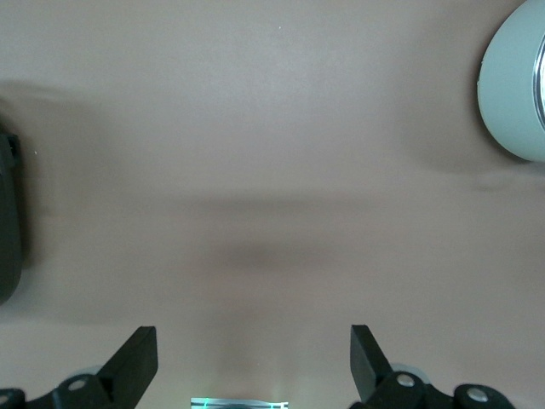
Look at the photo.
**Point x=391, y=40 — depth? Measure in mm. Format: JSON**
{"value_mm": 492}

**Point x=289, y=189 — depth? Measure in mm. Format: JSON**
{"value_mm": 550}

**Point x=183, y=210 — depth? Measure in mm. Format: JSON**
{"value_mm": 560}

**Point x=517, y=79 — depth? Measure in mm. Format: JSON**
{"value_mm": 422}

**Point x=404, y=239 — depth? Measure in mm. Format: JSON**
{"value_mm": 572}

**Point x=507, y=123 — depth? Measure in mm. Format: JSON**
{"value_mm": 466}

